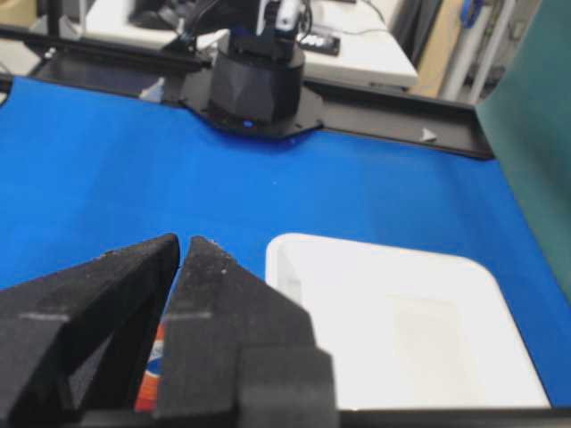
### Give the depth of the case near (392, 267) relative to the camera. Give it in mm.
I'd say 538 mm.

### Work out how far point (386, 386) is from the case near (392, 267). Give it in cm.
Looks like 12.0 cm.

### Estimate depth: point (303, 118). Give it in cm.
It's about 77.4 cm away.

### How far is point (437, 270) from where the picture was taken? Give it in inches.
Depth: 21.2 in.

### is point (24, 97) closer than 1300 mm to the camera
yes

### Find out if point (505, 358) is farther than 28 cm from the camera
yes

